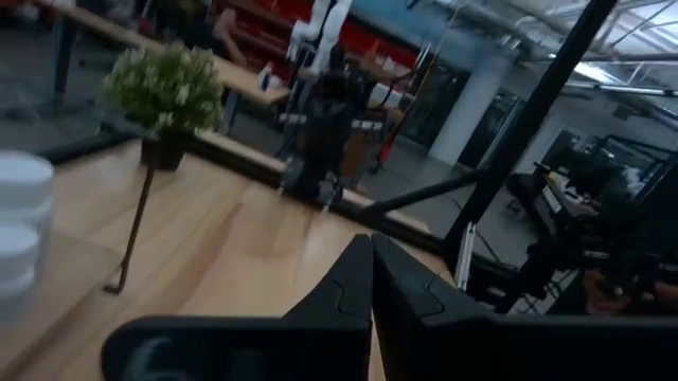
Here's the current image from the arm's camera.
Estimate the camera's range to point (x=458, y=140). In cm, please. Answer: 545.3cm, roughly.
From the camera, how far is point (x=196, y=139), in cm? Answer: Depth: 79.4cm.
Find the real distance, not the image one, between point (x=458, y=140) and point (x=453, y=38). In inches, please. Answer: Around 60.0in.
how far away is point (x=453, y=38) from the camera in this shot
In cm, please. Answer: 511.6cm, roughly.
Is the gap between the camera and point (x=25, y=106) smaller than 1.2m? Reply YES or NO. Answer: NO
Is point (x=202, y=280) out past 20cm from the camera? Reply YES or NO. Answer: YES
